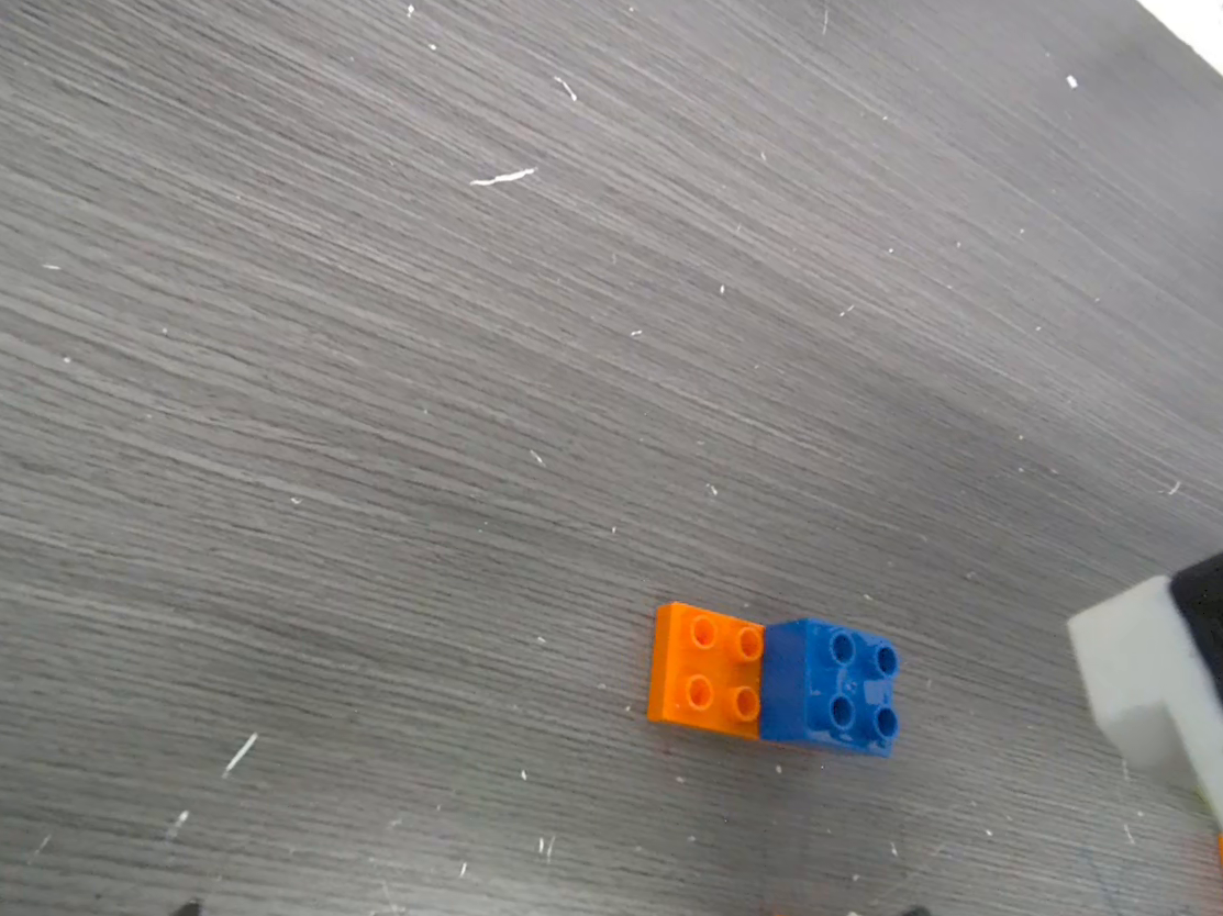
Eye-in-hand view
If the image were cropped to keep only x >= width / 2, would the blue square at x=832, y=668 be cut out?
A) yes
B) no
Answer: B
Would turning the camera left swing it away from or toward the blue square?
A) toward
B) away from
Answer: B
